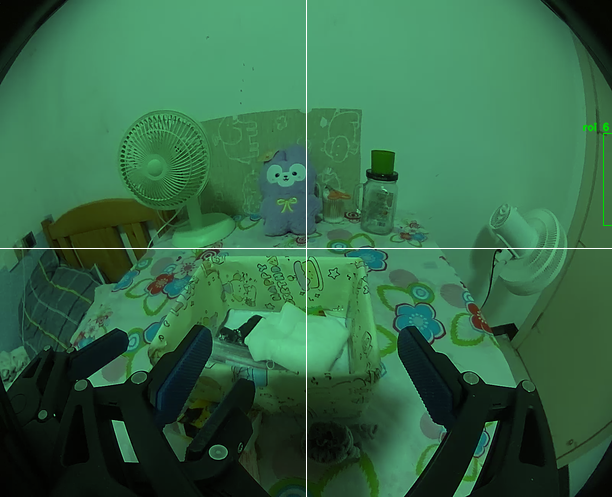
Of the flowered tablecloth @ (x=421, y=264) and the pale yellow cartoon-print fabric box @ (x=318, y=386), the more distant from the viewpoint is the flowered tablecloth.
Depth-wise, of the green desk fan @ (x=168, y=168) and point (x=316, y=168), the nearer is the green desk fan @ (x=168, y=168).
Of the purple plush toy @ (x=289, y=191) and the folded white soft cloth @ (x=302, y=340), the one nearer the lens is the folded white soft cloth.
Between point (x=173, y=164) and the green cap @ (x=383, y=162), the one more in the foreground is point (x=173, y=164).
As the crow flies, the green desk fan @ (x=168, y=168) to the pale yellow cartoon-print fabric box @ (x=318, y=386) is 428 mm.
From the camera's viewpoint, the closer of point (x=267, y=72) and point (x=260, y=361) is point (x=260, y=361).
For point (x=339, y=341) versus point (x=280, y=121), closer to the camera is point (x=339, y=341).
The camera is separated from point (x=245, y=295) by 303 mm.
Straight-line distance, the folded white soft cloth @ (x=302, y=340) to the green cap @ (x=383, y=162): 386 mm.
